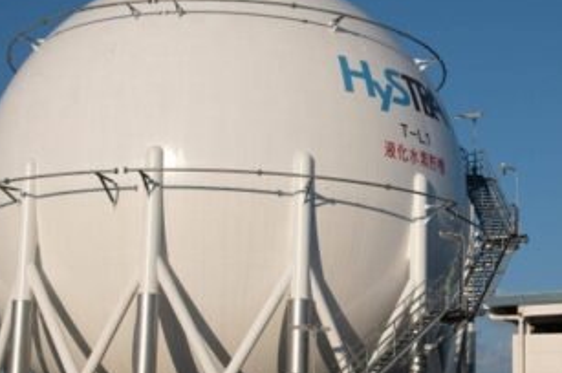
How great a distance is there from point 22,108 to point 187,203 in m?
4.98

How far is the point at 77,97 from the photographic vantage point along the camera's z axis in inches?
1002

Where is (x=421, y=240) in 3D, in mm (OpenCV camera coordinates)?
(3020, 1156, 25653)

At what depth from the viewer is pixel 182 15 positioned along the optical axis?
84.8 ft

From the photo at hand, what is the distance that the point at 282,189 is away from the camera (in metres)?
24.0

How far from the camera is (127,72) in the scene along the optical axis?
25.1 meters

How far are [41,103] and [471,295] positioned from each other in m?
11.1

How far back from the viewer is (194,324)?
78.1ft

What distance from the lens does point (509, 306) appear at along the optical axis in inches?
1441

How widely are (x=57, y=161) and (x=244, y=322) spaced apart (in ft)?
17.0

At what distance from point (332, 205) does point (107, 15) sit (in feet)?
22.6

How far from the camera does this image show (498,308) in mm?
36921

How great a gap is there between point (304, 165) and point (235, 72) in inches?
96.9

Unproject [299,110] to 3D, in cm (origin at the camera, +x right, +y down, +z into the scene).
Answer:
(38, -156, 2468)

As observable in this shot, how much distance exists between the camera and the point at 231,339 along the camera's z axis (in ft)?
79.3

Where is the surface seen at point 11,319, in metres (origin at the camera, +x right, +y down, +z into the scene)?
(-5.61, 2.77, 25.16)

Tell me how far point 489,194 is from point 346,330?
836cm

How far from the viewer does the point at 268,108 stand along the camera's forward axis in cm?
2449
